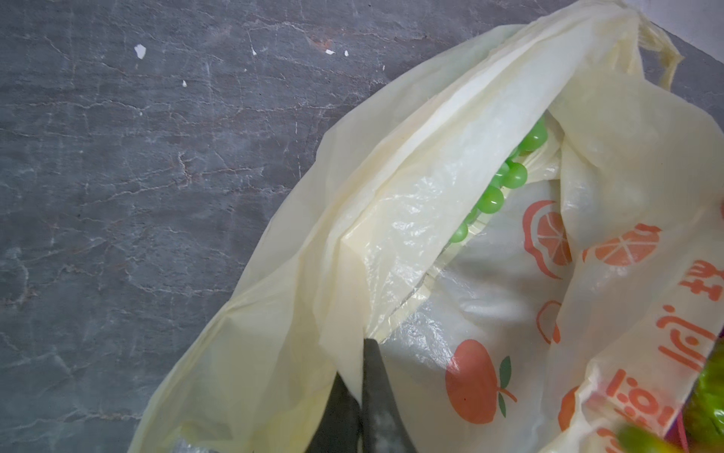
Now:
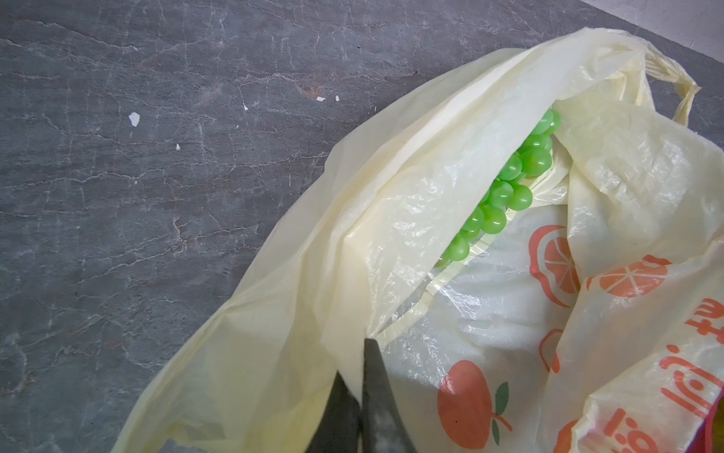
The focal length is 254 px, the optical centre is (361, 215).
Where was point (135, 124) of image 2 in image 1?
[140, 56]
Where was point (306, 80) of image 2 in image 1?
[316, 32]
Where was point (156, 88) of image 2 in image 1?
[163, 22]
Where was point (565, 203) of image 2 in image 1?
[557, 178]
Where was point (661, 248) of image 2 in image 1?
[651, 216]
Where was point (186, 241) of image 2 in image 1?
[191, 176]
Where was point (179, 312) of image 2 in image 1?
[182, 242]
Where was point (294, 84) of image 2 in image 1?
[303, 34]
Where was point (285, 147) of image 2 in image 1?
[293, 95]
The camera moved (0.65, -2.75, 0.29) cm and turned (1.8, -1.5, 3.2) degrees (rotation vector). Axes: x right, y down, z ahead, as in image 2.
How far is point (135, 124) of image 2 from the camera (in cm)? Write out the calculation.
Same point in image 1: (140, 56)
Lens distortion: small, but non-square pixels can throw off triangulation
Depth by eye ≈ 17.3 cm
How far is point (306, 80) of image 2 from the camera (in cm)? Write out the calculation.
Same point in image 1: (316, 32)
Lens distortion: small, but non-square pixels can throw off triangulation
Depth by eye ≈ 21.3 cm
